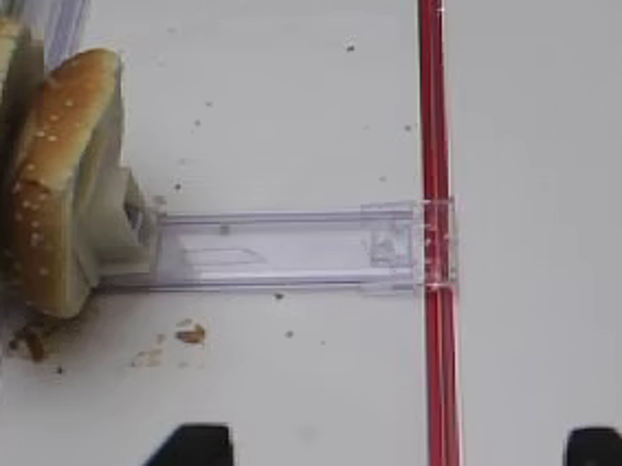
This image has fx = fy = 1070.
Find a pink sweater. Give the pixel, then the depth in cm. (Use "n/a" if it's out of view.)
n/a

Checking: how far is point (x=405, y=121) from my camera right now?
42.1 centimetres.

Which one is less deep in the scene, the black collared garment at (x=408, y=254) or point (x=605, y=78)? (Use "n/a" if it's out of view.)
n/a

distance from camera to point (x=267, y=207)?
40.4 centimetres.

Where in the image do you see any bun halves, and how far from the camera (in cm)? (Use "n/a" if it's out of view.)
(x=20, y=174), 32.2 centimetres

